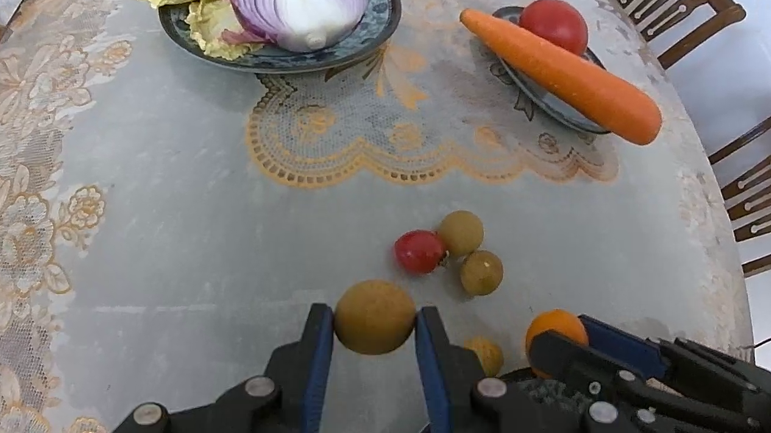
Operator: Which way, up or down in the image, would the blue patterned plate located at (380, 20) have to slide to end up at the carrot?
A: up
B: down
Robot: B
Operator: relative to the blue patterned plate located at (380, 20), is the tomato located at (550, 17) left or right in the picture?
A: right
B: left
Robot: A
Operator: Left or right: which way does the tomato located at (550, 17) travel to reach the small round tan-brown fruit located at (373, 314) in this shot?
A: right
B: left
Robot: B
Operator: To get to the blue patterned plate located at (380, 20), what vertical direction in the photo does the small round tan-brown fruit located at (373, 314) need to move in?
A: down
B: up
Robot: B
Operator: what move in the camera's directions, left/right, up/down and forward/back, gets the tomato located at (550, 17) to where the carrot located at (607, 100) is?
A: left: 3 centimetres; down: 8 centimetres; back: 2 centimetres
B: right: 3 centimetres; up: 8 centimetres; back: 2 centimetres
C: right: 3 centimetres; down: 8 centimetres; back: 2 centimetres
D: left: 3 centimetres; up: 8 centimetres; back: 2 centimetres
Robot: C
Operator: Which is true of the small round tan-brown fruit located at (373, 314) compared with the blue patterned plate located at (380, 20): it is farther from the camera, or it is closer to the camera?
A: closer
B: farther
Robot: A
